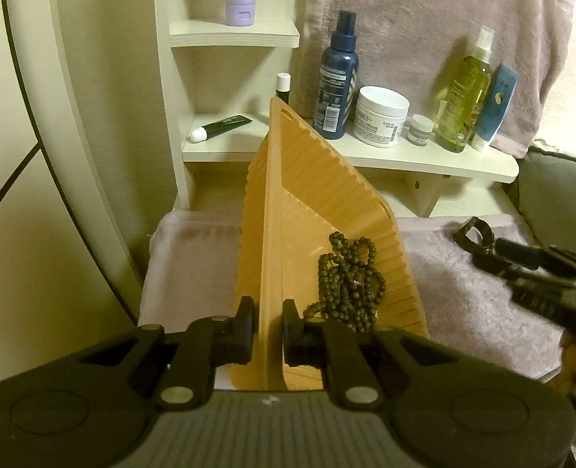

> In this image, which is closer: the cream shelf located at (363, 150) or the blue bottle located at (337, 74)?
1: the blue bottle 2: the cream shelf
1
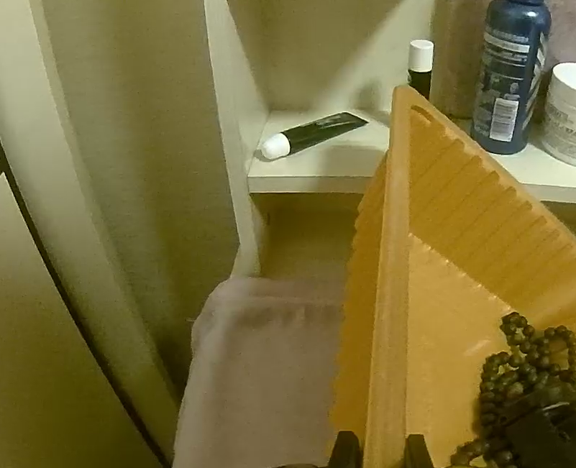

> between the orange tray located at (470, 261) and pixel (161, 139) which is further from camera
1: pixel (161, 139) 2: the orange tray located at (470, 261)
1
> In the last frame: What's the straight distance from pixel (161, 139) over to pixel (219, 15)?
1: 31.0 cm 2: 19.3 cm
2
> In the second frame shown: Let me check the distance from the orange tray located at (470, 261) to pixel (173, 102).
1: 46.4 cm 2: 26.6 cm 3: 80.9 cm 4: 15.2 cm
2
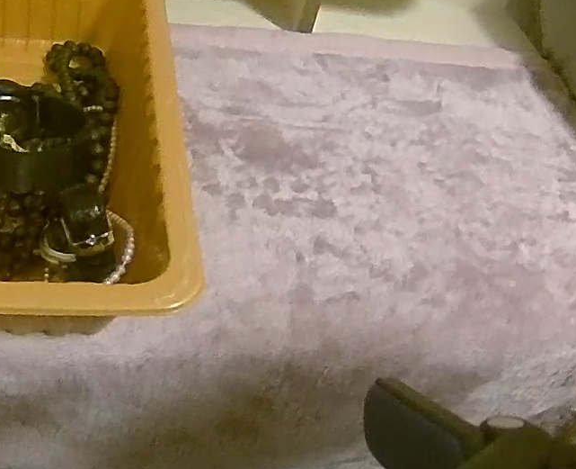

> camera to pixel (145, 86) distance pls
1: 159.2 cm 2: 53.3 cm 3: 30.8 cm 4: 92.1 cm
3
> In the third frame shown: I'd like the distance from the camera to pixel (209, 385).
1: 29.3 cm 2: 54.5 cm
1
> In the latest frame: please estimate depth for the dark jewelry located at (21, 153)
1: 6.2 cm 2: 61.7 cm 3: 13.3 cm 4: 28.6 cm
4
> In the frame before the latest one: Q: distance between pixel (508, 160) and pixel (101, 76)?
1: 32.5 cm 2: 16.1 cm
1
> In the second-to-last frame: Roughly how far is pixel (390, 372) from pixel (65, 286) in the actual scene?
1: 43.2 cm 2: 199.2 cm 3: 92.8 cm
1
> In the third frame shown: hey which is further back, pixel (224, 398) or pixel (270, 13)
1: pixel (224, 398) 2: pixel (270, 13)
2
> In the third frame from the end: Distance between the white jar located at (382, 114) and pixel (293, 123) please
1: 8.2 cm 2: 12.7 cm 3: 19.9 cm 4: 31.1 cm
2
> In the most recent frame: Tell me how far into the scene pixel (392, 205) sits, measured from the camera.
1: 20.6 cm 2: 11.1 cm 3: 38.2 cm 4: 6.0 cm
3
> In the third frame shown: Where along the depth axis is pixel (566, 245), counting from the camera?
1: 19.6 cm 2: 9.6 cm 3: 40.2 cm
3
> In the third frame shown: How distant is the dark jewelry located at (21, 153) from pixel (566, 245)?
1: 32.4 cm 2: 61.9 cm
1
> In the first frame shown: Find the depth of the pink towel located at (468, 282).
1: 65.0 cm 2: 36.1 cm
2
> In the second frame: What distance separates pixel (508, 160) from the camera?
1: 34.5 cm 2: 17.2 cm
1
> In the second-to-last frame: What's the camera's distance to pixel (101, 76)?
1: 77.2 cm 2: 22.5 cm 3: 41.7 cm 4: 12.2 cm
3
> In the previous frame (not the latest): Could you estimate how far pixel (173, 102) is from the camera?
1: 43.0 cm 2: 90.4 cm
1
